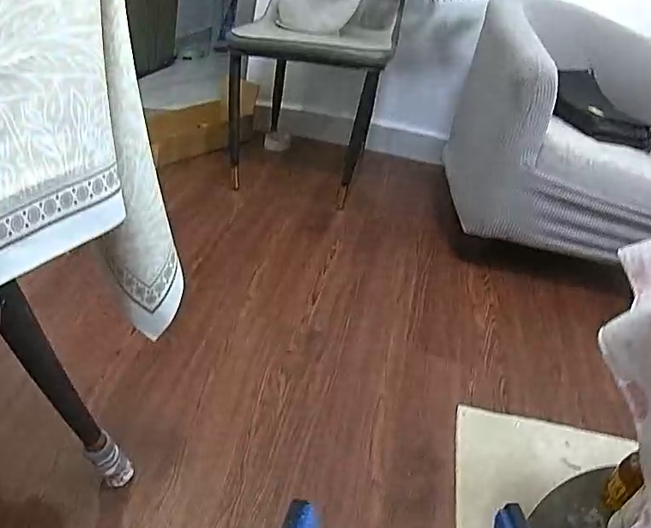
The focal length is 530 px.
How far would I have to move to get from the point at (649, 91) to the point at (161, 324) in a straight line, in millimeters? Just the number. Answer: 1428
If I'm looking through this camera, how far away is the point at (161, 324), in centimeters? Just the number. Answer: 50.6
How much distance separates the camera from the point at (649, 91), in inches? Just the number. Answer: 49.6
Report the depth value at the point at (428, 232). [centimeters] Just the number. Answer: 134.7
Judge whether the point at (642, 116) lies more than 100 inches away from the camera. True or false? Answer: False.
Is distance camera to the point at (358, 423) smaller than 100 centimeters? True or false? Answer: True.
